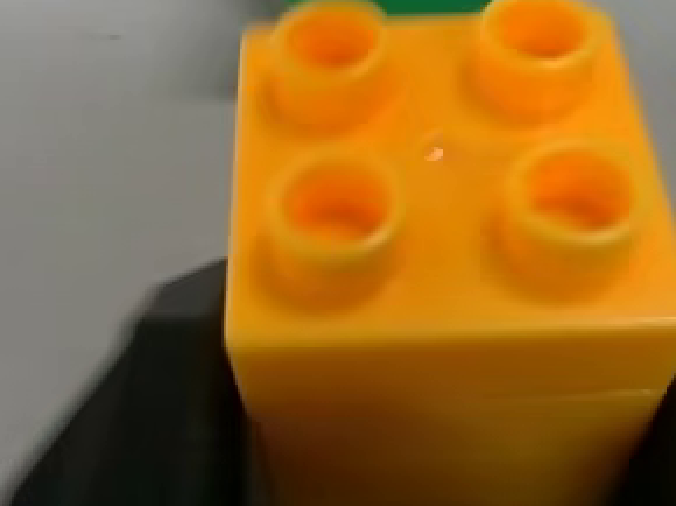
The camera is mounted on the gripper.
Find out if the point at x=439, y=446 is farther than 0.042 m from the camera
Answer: Yes
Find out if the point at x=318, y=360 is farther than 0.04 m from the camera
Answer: Yes
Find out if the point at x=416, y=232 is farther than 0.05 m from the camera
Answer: Yes
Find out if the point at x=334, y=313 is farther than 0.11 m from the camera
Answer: No
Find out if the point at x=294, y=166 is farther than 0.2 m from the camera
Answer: No
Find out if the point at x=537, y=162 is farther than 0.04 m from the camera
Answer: Yes
